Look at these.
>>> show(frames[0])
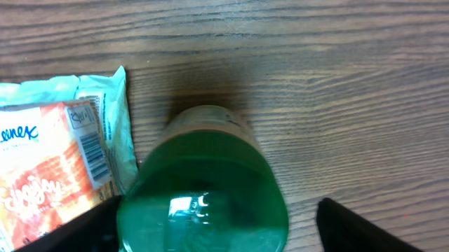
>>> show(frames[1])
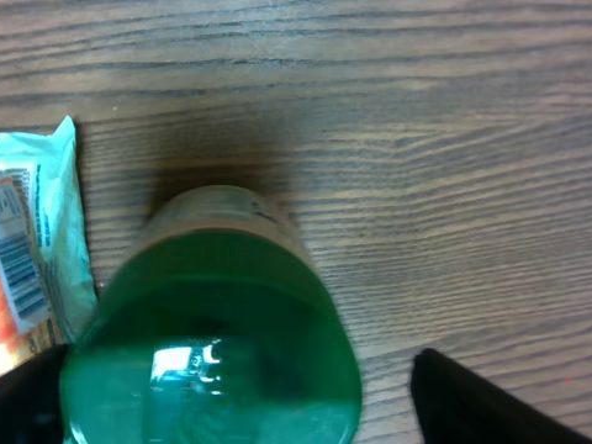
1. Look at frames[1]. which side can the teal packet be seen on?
left
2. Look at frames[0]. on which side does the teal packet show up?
left
